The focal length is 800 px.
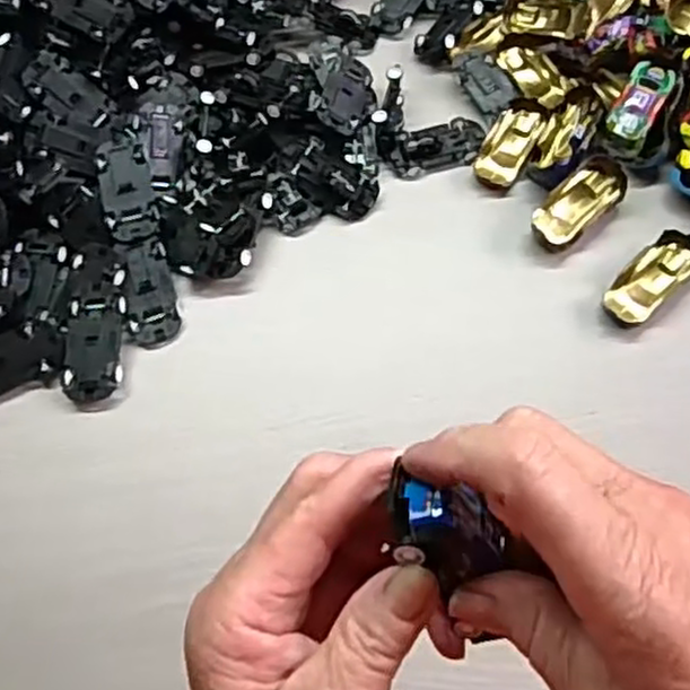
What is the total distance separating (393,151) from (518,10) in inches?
5.54

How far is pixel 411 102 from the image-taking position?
1.681 feet

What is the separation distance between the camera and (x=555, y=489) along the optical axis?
208 mm

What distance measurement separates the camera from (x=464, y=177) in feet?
1.607

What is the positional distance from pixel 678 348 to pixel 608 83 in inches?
7.43

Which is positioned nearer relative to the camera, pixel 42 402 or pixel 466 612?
pixel 466 612

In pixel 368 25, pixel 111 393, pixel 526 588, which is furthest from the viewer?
pixel 368 25

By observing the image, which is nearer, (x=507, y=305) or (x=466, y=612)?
(x=466, y=612)

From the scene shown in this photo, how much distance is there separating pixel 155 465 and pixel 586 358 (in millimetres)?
239

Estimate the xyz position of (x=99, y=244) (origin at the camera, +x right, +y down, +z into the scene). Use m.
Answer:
(-0.143, -0.061, 0.474)

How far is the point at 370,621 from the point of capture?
0.248 metres

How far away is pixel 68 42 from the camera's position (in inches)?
19.01

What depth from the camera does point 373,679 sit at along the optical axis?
0.244 m

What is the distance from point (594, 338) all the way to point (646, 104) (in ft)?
0.495

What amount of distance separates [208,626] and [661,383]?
283mm

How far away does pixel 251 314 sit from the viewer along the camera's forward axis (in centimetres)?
47.4

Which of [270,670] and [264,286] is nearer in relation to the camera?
[270,670]

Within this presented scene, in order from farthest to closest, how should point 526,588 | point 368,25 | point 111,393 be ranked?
point 368,25
point 111,393
point 526,588

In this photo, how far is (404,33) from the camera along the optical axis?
537mm

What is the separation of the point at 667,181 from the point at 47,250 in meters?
0.374

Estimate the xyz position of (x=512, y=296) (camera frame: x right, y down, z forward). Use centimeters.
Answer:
(9.8, -3.0, 46.6)

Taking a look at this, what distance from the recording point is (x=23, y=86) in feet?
1.554

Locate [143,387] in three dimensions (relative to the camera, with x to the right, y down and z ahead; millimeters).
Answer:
(-110, 20, 463)
